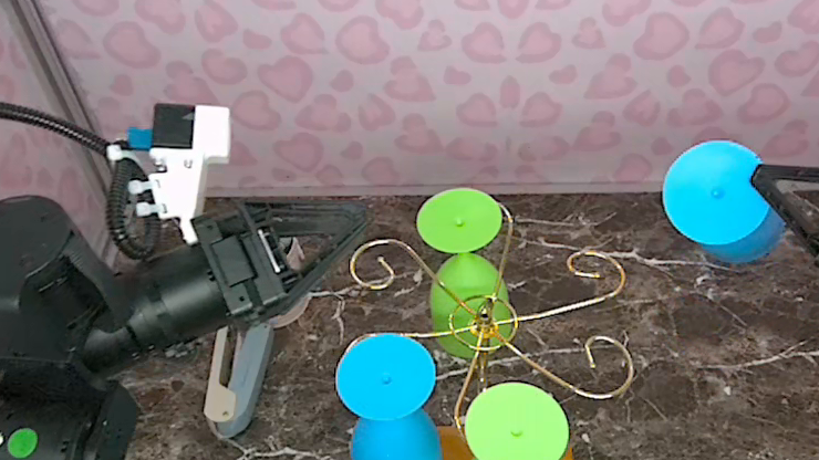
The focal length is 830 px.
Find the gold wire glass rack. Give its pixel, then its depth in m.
(490, 321), 0.687 m
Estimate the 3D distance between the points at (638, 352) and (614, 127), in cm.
33.4
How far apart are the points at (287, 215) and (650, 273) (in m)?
0.730
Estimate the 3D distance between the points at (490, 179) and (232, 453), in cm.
54.4
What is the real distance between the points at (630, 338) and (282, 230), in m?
0.616
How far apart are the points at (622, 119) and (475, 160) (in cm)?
21.8
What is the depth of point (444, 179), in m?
1.232
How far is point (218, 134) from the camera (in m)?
0.512
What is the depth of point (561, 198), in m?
1.222
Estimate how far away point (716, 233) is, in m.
0.600
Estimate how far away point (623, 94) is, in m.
1.135
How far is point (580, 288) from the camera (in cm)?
111.4
